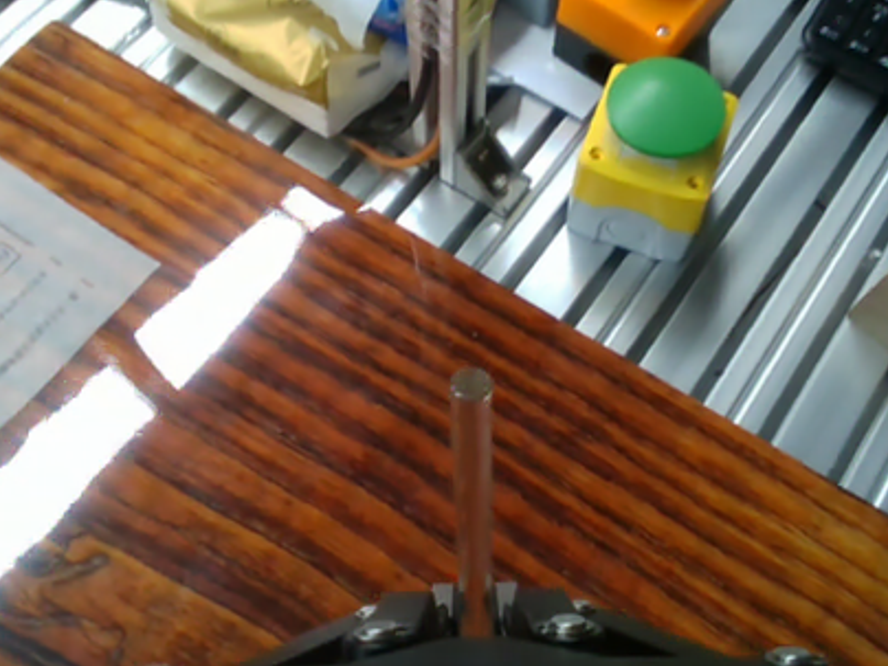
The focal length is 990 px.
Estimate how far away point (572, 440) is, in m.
0.510
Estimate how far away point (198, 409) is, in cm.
50.7
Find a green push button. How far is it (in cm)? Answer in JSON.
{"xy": [664, 95], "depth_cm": 49.8}
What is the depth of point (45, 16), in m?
0.607
